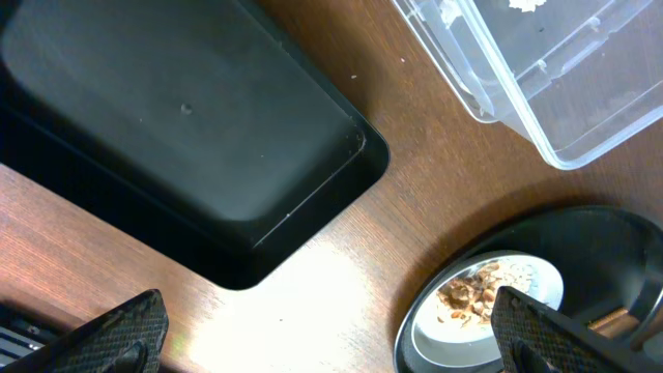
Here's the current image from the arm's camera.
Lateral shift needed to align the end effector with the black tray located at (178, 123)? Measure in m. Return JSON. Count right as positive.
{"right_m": -0.117}
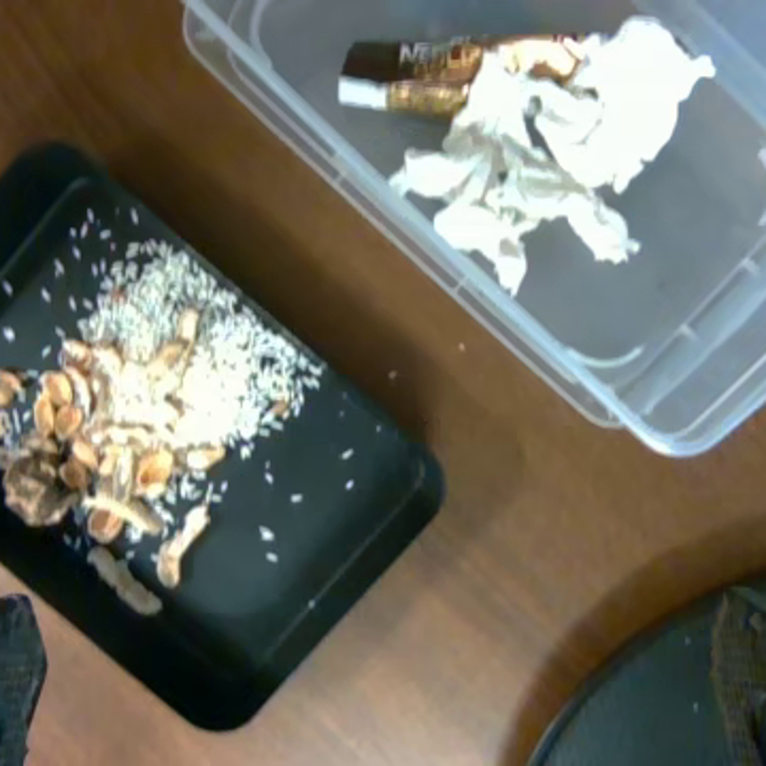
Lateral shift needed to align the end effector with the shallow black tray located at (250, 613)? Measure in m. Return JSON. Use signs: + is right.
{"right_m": -0.074}
